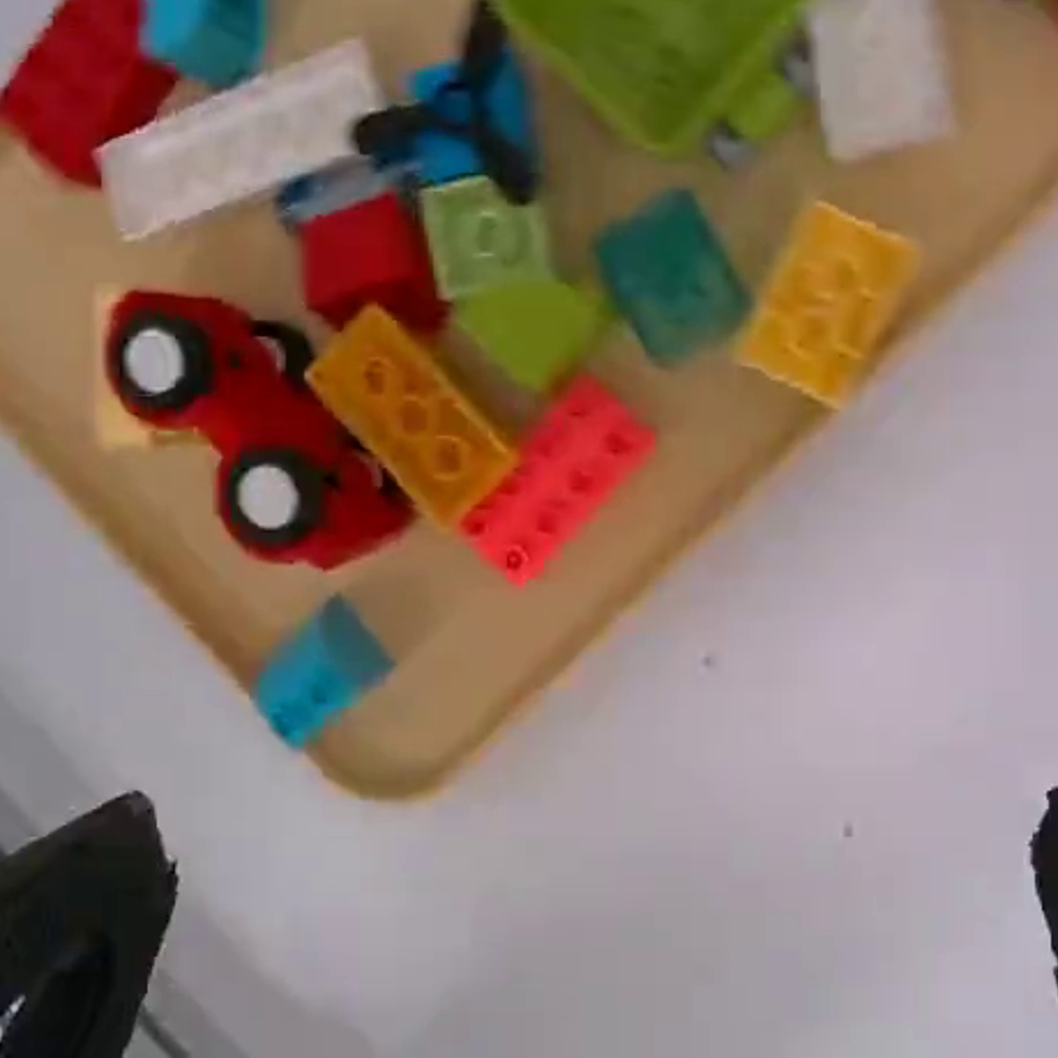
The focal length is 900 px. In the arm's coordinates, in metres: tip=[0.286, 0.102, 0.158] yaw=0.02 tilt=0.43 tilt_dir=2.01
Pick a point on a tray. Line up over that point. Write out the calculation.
Tray: pixel (190, 517)
Going straight down, the gripper lands at: (715, 584)
Gap right in the picture ≈ -0.182 m
Gap up in the picture ≈ 0.020 m
Picture right, in the arm's axes = (cos(yaw), sin(yaw)) = (cos(0.02), sin(0.02)) = (1.000, 0.020)
Picture up, in the arm's axes = (-sin(yaw), cos(yaw)) = (-0.020, 1.000)
Move = gap right · picture right + gap up · picture up = -0.182 · (1.000, 0.020) + 0.020 · (-0.020, 1.000) = (-0.182, 0.016) m
New position = tip + move = (0.286, 0.102) + (-0.182, 0.016) = (0.104, 0.118) m
Length of the move = √((-0.182)² + 0.016²) = 0.183 m
Lined up to begin with (within 0.02 m)? 0.183 ≥ 0.02, so no
